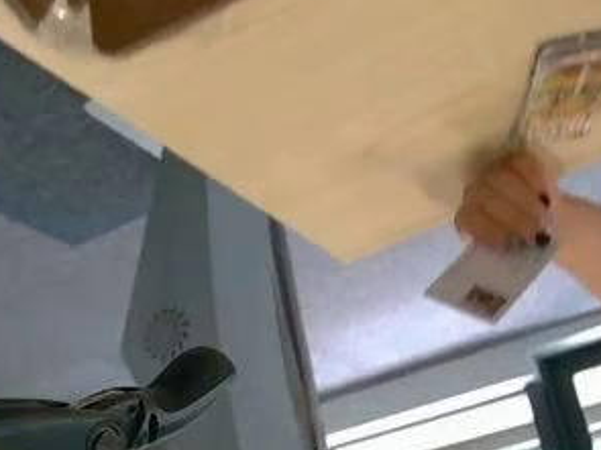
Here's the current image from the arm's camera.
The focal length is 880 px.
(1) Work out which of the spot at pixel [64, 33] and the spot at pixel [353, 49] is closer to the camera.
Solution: the spot at pixel [64, 33]
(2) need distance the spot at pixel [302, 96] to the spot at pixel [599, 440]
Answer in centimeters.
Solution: 364.3 cm
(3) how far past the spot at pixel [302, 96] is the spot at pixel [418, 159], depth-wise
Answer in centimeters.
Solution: 8.7 cm
